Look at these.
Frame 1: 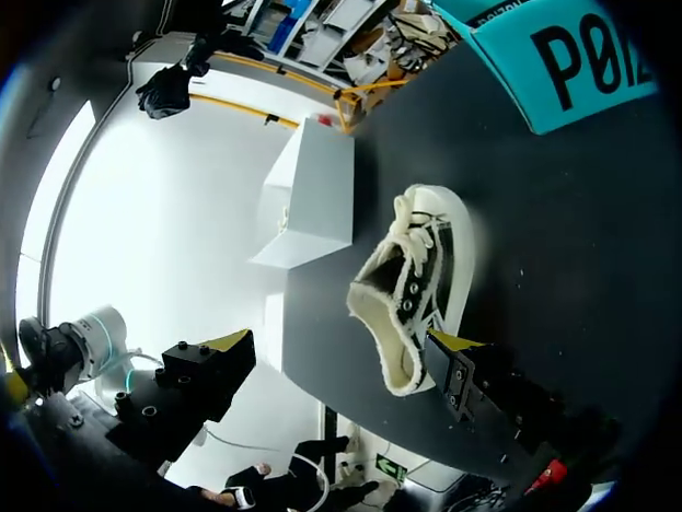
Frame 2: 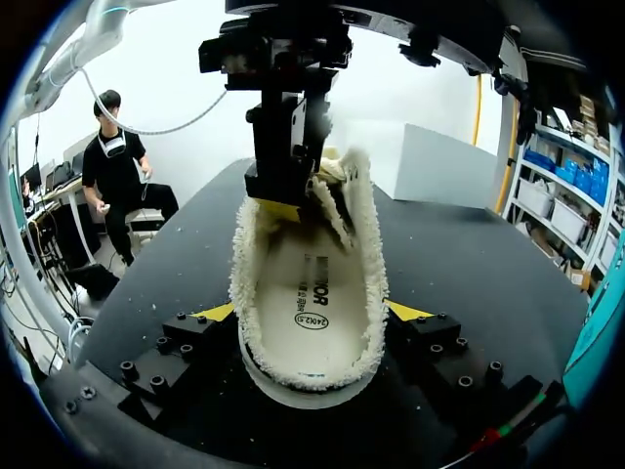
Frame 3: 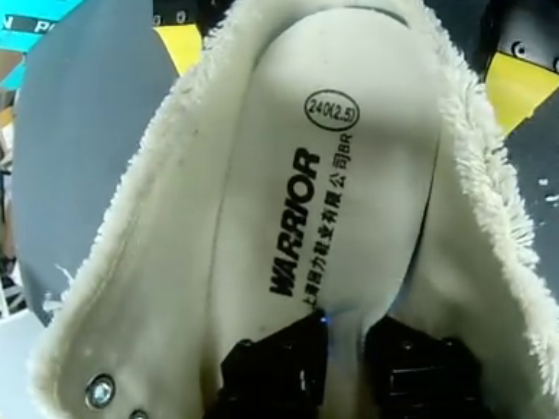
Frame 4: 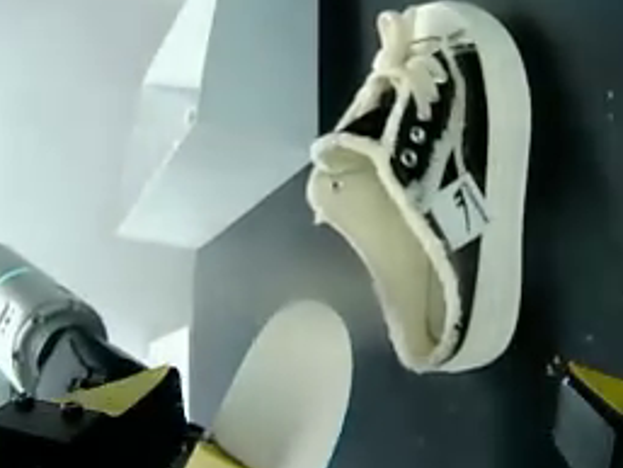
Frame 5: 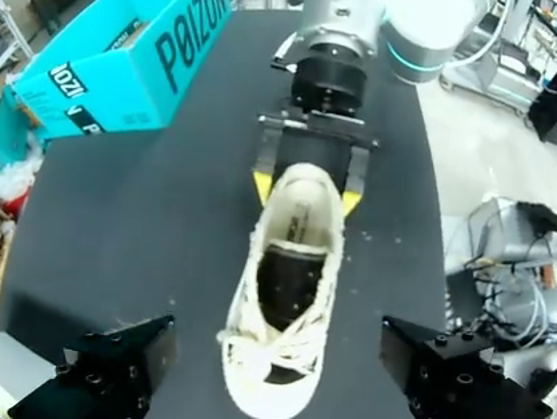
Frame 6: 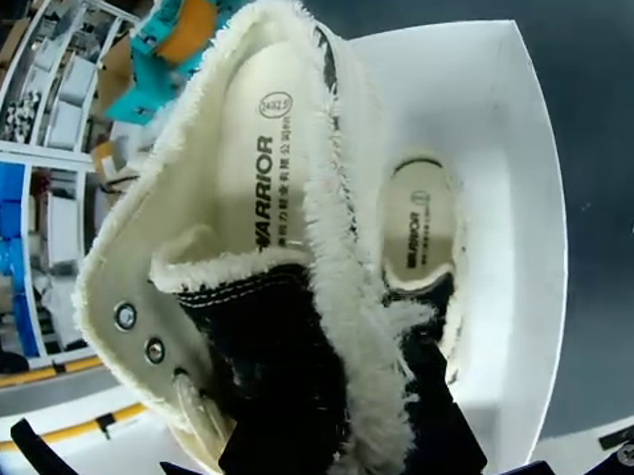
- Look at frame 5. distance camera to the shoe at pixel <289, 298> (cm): 23
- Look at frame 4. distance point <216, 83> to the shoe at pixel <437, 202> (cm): 31
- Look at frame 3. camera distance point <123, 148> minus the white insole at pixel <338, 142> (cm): 8
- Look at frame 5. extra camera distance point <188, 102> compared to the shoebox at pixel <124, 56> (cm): 16
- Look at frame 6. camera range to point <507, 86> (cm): 17
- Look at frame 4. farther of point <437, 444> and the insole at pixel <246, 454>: point <437, 444>
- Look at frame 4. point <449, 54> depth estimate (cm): 30
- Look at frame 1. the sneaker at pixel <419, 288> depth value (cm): 22
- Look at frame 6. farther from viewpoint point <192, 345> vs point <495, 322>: point <495, 322>
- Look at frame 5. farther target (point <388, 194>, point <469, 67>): point <469, 67>
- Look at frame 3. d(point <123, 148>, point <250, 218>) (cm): 12
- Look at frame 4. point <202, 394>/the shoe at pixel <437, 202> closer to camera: shoe at pixel <437, 202>
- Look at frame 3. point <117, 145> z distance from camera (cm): 17
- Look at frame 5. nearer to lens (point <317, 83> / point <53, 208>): point <317, 83>
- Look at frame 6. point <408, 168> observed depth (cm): 23
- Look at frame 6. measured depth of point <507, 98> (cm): 18
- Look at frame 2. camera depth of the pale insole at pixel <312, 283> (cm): 12
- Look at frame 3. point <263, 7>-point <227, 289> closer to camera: point <263, 7>
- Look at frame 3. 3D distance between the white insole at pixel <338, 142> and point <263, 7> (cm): 5
